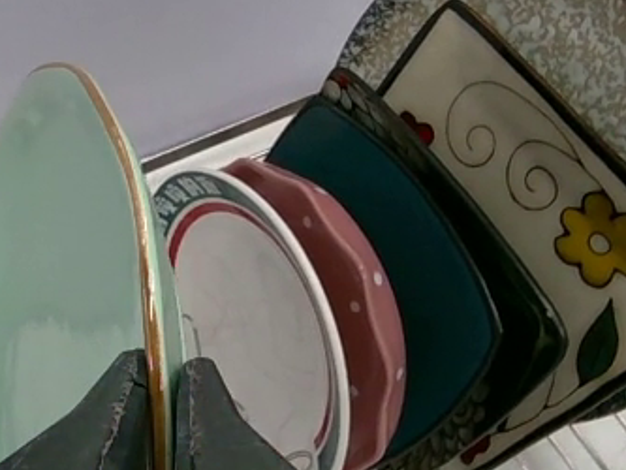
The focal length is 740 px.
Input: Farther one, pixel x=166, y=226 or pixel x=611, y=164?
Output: Pixel x=166, y=226.
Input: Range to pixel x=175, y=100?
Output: 22.6 inches.
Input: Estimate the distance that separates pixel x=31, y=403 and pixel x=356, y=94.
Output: 9.8 inches.
